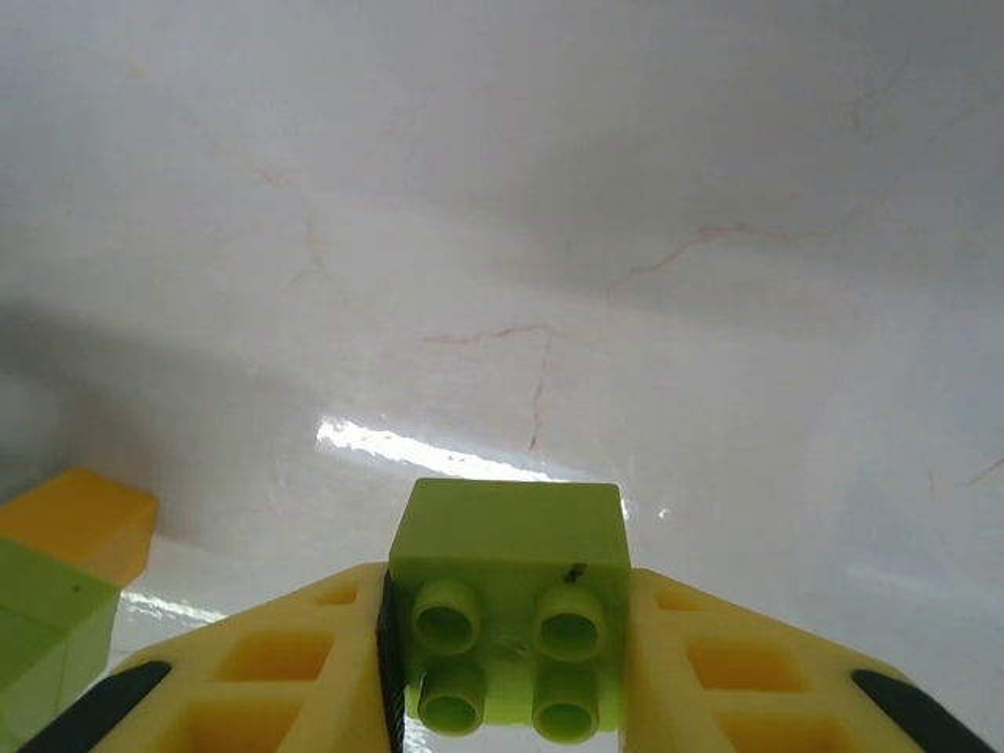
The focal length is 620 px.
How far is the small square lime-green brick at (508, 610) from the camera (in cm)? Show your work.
Real size ≈ 3.5 cm
Edge pixels: (504, 723), (513, 482)
Size in pixels = √((513 − 504)² + (723 − 482)²) = 241 px
Distance from the camera = focal length × real size / size in pixels = 620 × 3.5 / 241 = 9.0 cm
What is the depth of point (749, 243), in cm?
15.9
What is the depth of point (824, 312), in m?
0.161
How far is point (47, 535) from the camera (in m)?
0.179
